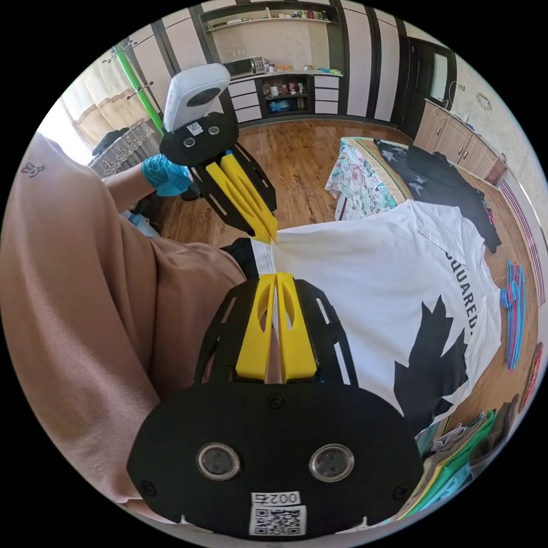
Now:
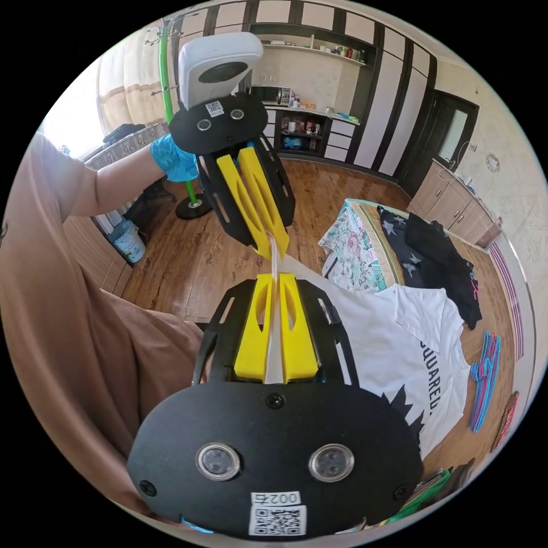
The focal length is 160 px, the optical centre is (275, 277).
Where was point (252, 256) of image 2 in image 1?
hidden
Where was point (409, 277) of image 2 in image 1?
[417, 195]
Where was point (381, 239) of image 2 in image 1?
[383, 165]
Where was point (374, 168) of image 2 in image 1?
[369, 116]
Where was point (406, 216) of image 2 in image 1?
[405, 147]
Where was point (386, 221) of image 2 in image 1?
[385, 151]
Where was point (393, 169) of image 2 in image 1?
[389, 114]
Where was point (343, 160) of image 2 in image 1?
[335, 113]
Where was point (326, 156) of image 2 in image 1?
[317, 111]
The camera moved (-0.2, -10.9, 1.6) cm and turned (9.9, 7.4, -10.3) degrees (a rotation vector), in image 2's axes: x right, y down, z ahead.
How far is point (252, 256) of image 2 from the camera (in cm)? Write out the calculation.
In image 1: hidden, so can't triangulate
Estimated depth ≈ 107.0 cm
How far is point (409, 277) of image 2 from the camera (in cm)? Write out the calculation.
In image 1: (417, 195)
Lens distortion: too large to triangulate
Estimated depth ≈ 39.7 cm
